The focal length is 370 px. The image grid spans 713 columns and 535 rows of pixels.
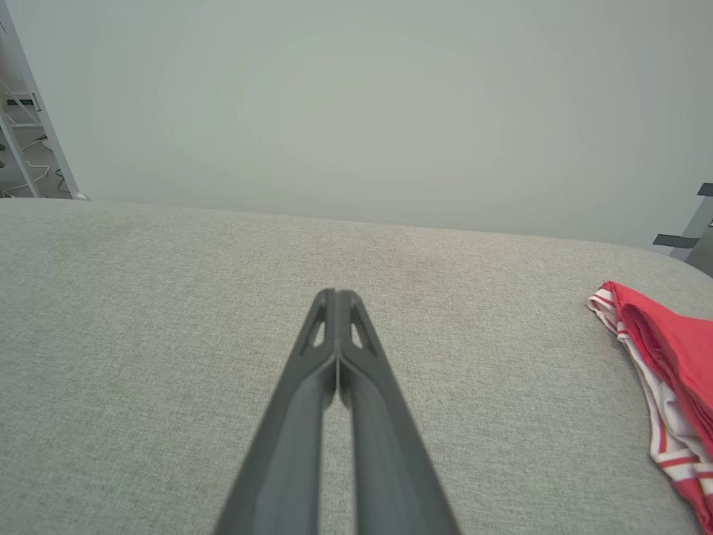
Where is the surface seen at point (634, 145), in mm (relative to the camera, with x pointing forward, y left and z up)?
(554, -403, 178)

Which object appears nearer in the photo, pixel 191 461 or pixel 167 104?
pixel 191 461

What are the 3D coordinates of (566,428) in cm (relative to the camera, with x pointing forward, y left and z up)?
(24.1, -13.3, -10.2)

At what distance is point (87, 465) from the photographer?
0.20m

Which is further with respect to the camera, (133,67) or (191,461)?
(133,67)

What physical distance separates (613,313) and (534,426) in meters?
0.15

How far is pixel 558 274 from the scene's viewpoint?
1.273 feet

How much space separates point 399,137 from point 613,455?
0.50 m

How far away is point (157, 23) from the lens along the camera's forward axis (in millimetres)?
544

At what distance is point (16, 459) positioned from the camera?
0.640 feet

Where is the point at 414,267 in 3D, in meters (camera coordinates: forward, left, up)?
(0.379, -0.058, 0.000)

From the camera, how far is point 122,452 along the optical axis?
0.20 metres

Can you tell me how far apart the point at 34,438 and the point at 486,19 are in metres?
0.64

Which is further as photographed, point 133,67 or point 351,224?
point 133,67

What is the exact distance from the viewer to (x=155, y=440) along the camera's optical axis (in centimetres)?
21.1

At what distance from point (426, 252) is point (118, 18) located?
0.62m

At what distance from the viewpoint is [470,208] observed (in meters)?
0.65

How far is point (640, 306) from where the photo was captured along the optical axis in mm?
286

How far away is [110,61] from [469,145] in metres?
0.63

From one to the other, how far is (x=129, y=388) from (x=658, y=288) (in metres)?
0.49

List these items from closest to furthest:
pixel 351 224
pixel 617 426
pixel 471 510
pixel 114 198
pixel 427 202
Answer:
pixel 471 510, pixel 617 426, pixel 351 224, pixel 427 202, pixel 114 198

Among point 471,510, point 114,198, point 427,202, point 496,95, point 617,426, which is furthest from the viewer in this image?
point 114,198

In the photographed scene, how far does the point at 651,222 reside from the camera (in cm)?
61.8
